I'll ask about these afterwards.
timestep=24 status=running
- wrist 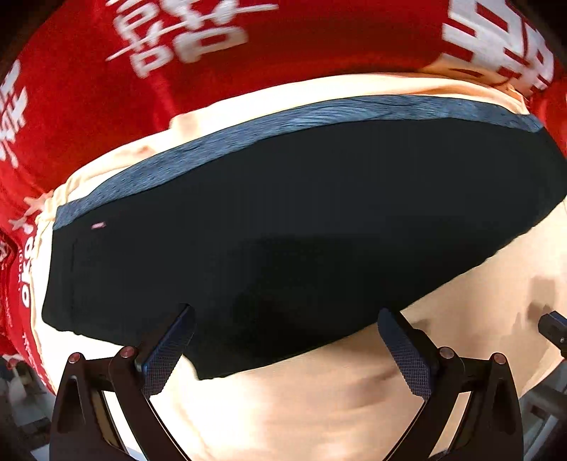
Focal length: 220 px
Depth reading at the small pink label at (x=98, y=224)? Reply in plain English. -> Relative to the camera, the small pink label at (x=98, y=224) sits at a depth of 21.1 centimetres.
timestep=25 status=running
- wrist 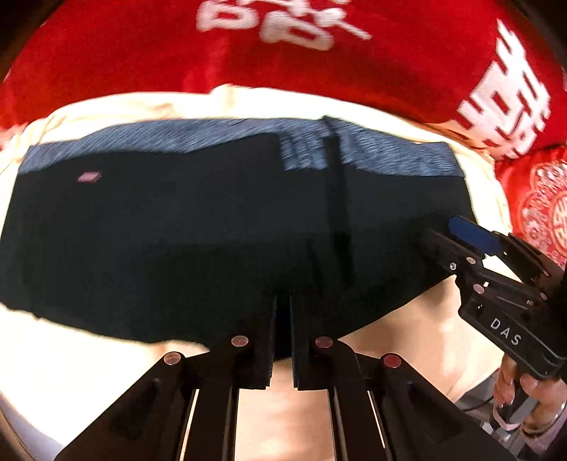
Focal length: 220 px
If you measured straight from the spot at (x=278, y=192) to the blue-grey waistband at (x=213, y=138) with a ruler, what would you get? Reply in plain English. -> The blue-grey waistband at (x=213, y=138) lies at a distance from the spot at (x=278, y=192) of about 8.0 centimetres.
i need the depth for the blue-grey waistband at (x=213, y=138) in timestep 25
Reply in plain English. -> The range from the camera to the blue-grey waistband at (x=213, y=138) in timestep 25 is 17.6 centimetres.
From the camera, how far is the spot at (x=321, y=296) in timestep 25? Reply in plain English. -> In camera coordinates, the spot at (x=321, y=296) in timestep 25 has a depth of 14.8 centimetres.
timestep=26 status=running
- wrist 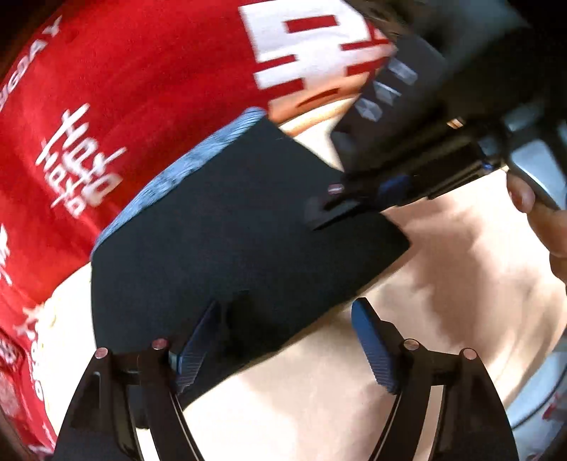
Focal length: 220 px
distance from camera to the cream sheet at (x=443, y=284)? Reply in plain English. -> Seen from the camera, the cream sheet at (x=443, y=284) lies at a depth of 15.0 centimetres.
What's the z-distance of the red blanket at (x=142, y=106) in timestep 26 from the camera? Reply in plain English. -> The red blanket at (x=142, y=106) in timestep 26 is at a depth of 15.6 centimetres.
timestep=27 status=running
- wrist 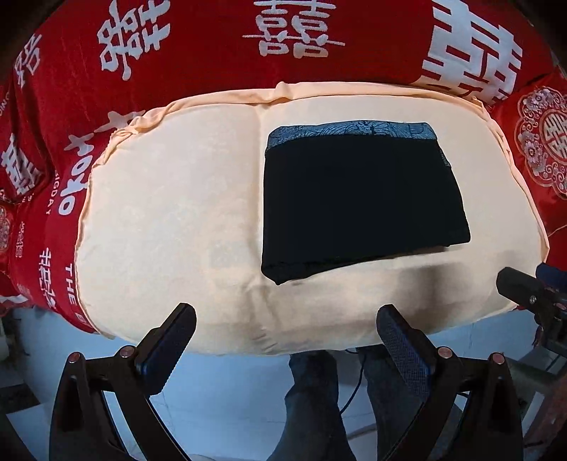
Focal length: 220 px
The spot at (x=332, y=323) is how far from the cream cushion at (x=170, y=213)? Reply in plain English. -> In the real scene, the cream cushion at (x=170, y=213) and the spot at (x=332, y=323) are separated by 30.8 centimetres, point to point.
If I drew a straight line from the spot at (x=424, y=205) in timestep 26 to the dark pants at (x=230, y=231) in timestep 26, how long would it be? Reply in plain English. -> Measured in 3D, the distance from the spot at (x=424, y=205) in timestep 26 to the dark pants at (x=230, y=231) in timestep 26 is 18.1 centimetres.
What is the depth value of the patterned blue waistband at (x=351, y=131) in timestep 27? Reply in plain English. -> In camera coordinates, the patterned blue waistband at (x=351, y=131) in timestep 27 has a depth of 25.6 centimetres.
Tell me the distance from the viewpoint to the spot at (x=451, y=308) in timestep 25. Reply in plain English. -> Seen from the camera, the spot at (x=451, y=308) in timestep 25 lies at a depth of 20.1 centimetres.
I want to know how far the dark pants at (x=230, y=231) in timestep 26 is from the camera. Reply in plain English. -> Along the camera's viewing axis, the dark pants at (x=230, y=231) in timestep 26 is 18.0 centimetres out.
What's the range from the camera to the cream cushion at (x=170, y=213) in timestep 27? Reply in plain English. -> The cream cushion at (x=170, y=213) in timestep 27 has a depth from the camera of 32.7 centimetres.
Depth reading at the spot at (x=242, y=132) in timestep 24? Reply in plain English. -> The range from the camera to the spot at (x=242, y=132) in timestep 24 is 20.2 centimetres.
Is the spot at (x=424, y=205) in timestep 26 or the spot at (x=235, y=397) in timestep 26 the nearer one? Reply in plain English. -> Depth-wise, of the spot at (x=424, y=205) in timestep 26 and the spot at (x=235, y=397) in timestep 26, the nearer is the spot at (x=235, y=397) in timestep 26.
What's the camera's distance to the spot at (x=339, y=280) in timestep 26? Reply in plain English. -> The estimated depth of the spot at (x=339, y=280) in timestep 26 from the camera is 16.1 centimetres.
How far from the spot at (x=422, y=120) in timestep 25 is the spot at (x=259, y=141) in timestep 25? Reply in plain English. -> Straight-line distance, the spot at (x=259, y=141) in timestep 25 to the spot at (x=422, y=120) in timestep 25: 24.2 centimetres.
